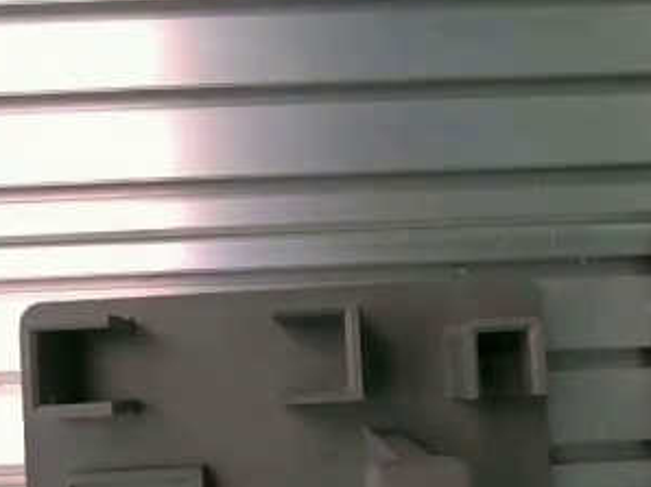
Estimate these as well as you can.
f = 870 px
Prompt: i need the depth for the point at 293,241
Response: about 373 millimeters

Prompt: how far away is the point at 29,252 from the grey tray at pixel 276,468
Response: about 140 millimeters

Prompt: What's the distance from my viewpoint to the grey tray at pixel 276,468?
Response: about 351 millimeters

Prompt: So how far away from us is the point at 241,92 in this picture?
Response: about 383 millimeters

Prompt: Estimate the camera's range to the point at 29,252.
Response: about 372 millimeters

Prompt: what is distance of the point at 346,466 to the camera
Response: about 351 millimeters

